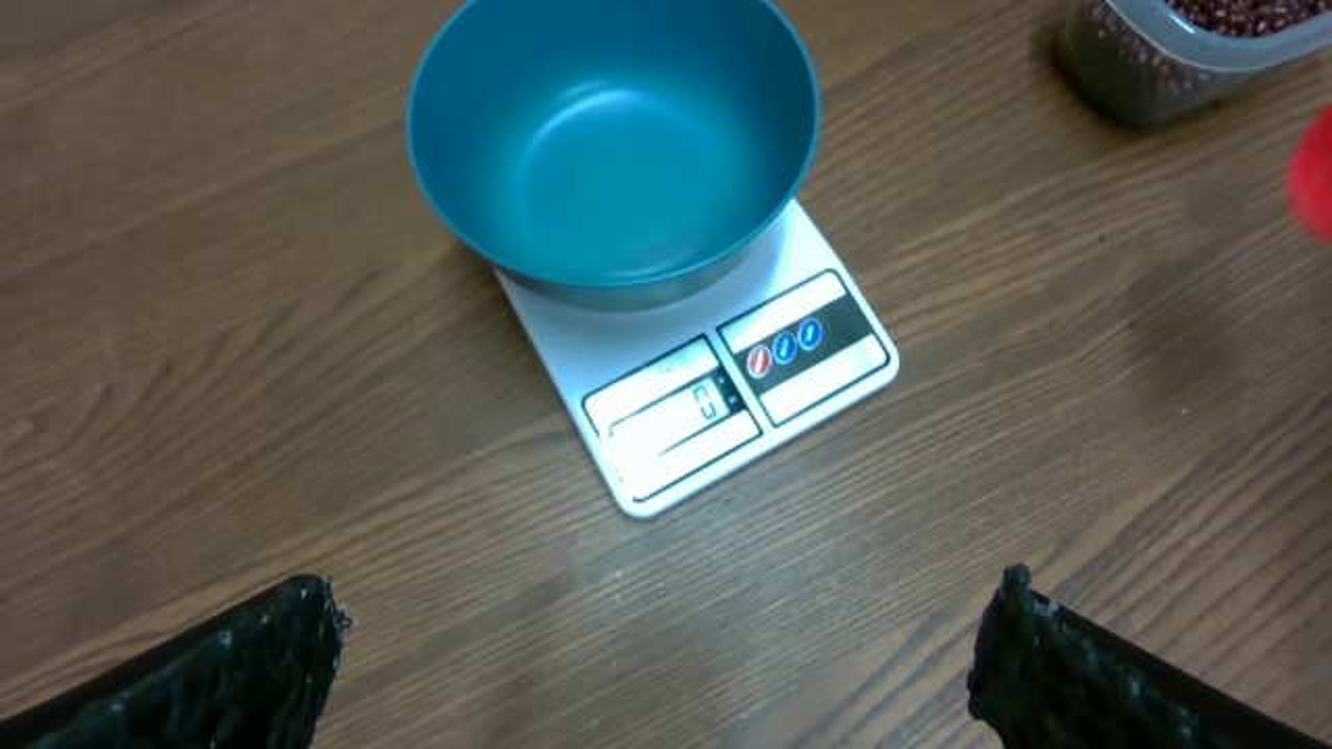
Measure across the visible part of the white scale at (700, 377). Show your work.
Actual size ≈ 15.0 cm
Opposite edges: (565, 401), (836, 260)
Size in pixels = √((836 - 565)² + (401 - 260)²) = 305 px
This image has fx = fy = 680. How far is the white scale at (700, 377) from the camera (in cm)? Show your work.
Distance from the camera = focal length × actual size / size in pixels = 680 × 15.0 / 305 = 33.4 cm
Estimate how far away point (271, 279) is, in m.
0.364
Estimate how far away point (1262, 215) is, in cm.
36.6
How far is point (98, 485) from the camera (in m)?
0.326
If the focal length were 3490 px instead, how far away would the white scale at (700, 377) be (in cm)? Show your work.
Distance from the camera = focal length × actual size / size in pixels = 3490 × 15.0 / 305 = 171.6 cm
